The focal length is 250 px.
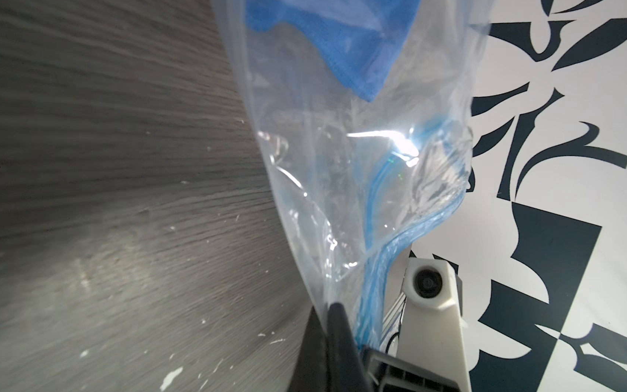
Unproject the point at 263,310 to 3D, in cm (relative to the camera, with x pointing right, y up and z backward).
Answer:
(-3.5, -7.6, -18.5)

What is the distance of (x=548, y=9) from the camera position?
0.429 m

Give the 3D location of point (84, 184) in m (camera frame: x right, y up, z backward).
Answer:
(-0.075, 0.004, -0.085)

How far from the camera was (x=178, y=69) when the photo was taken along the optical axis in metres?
0.096

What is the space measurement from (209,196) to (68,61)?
0.214ft

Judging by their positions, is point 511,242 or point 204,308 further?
point 511,242

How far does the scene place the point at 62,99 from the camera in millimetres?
75

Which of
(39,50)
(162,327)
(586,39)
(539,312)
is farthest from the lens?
(539,312)

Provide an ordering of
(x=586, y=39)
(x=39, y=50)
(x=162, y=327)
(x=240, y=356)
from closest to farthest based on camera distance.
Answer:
(x=39, y=50) → (x=162, y=327) → (x=240, y=356) → (x=586, y=39)

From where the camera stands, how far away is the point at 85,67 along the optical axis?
76 mm

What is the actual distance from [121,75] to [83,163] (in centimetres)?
3.0

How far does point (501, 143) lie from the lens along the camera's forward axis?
0.497 meters

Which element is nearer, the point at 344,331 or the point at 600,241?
the point at 344,331

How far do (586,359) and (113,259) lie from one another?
727 mm

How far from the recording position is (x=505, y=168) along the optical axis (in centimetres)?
49.7

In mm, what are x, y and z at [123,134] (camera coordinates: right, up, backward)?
(-66, 20, -89)

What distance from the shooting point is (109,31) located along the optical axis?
0.078 meters

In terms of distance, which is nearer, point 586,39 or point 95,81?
point 95,81

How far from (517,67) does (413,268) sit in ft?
1.716

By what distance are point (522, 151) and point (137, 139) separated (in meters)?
0.622

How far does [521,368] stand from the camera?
518 millimetres

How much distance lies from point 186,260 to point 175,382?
6.6 centimetres

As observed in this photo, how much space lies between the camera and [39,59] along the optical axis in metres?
0.069
